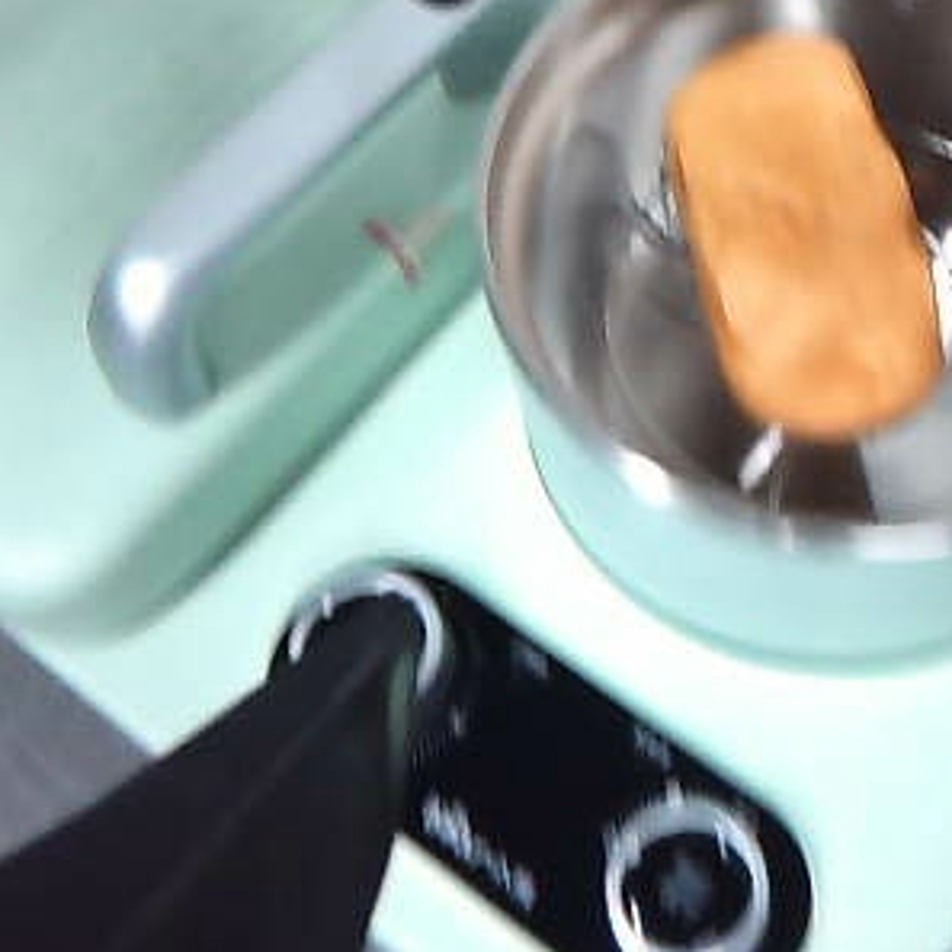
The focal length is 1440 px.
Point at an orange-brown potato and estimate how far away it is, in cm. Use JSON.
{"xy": [802, 235], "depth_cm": 28.8}
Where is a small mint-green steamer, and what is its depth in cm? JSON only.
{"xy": [726, 572], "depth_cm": 27.9}
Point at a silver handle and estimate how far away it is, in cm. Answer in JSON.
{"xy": [293, 181], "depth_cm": 31.2}
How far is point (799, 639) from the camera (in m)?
0.31
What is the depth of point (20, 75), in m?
0.37
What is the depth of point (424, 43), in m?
0.33
